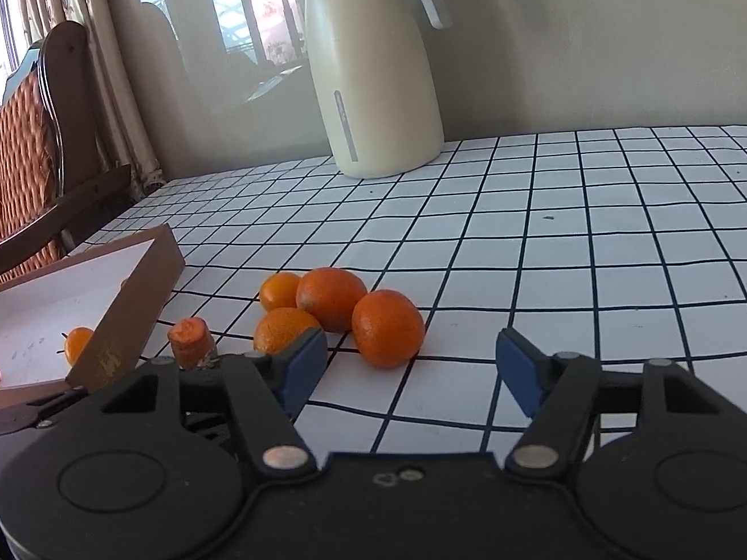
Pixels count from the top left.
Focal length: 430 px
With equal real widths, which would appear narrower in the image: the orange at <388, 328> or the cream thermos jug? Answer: the cream thermos jug
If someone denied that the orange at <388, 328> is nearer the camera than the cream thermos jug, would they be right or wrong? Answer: wrong
